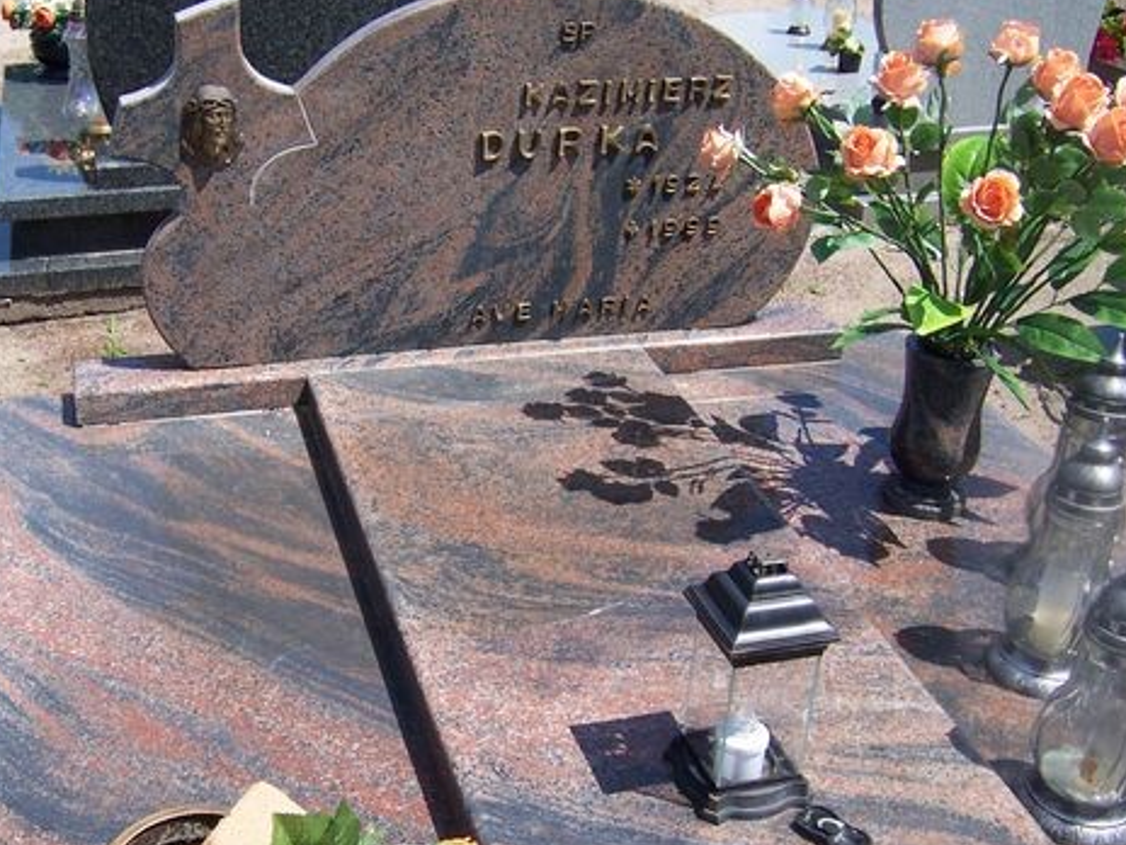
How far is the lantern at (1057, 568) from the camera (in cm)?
198.0
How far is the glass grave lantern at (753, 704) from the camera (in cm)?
169.7
